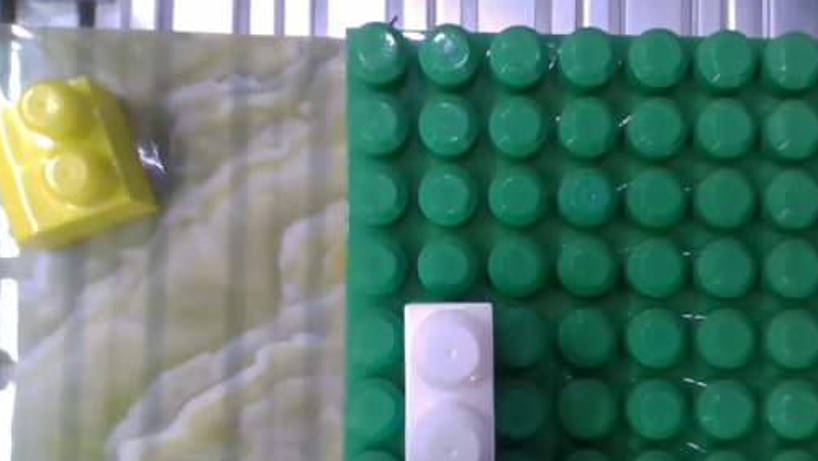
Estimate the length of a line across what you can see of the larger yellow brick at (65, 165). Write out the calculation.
Physical size ≈ 7.5 cm
Edges: (35, 82), (90, 233)
Apparent size = √((90 - 35)² + (233 - 82)²) = 161 px
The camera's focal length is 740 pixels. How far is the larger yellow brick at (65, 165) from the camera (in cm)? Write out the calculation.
Depth = focal length × physical size / apparent size = 740 × 7.5 / 161 = 34.5 cm
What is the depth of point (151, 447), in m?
0.378
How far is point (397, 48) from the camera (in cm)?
32.8
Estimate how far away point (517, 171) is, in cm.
32.9
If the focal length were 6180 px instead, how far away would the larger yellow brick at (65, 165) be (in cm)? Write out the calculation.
Depth = focal length × physical size / apparent size = 6180 × 7.5 / 161 = 287.9 cm
